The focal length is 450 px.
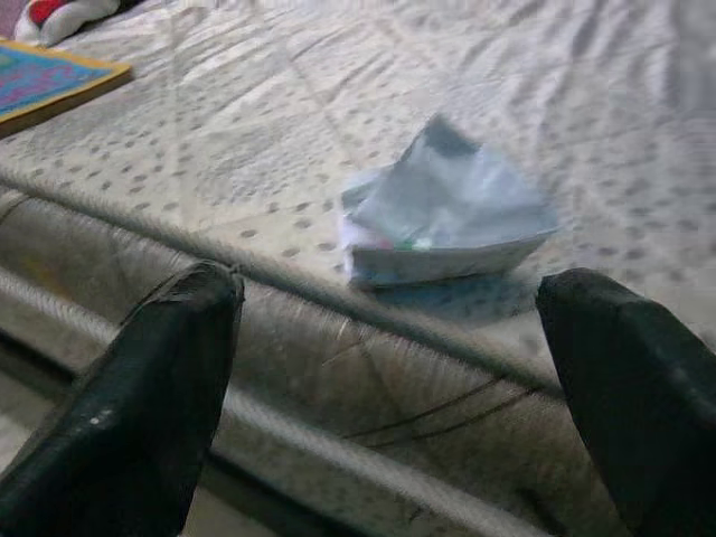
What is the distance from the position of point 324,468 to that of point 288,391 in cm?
5.8

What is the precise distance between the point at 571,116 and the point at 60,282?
0.315 m

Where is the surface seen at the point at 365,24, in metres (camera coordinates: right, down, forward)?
(0.007, -0.220, 0.404)

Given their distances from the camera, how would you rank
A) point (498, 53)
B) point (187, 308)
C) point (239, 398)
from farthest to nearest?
point (498, 53) > point (239, 398) > point (187, 308)

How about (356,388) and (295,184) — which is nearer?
(356,388)

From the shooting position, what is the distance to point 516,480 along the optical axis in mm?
161

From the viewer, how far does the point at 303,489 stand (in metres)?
0.284

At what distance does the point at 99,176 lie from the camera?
0.848 feet

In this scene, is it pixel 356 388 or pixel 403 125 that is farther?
pixel 403 125

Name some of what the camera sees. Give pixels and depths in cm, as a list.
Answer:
- wrapper (448, 223): 17.6 cm

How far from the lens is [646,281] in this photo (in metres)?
0.170

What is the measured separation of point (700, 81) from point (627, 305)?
29.6 centimetres

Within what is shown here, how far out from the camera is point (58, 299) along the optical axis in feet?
0.917

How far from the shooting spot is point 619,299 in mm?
76

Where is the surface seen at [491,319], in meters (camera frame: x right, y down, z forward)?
(0.049, 0.019, 0.164)

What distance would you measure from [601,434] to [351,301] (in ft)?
0.361

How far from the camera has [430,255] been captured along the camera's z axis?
0.168 metres

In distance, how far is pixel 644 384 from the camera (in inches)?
2.59
